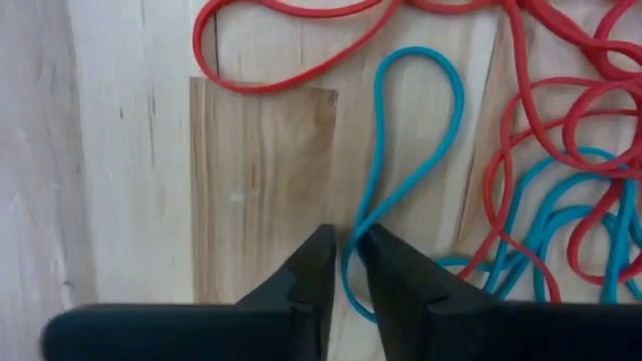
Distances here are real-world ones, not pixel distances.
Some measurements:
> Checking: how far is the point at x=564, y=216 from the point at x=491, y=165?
29 mm
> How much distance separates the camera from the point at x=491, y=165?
93 mm
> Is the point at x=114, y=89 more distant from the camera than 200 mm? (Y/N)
N
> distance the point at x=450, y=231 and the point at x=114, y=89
105 mm
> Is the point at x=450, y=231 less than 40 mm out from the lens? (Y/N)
N
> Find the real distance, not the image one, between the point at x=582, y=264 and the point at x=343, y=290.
78 mm
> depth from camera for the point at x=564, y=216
97 mm
